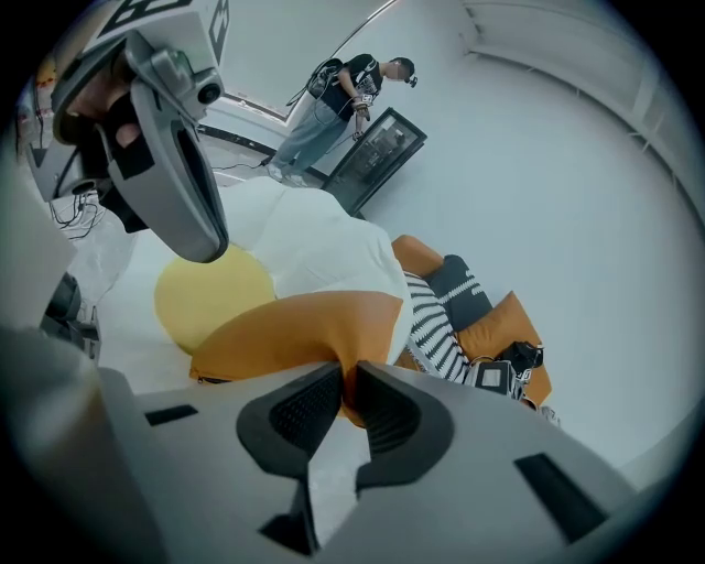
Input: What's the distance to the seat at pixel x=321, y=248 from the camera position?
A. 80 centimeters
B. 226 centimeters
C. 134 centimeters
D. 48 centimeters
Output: D
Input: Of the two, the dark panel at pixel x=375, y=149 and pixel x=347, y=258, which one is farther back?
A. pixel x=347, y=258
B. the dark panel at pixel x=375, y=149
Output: B
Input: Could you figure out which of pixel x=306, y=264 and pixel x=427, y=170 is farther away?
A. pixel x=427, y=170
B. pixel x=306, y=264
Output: A
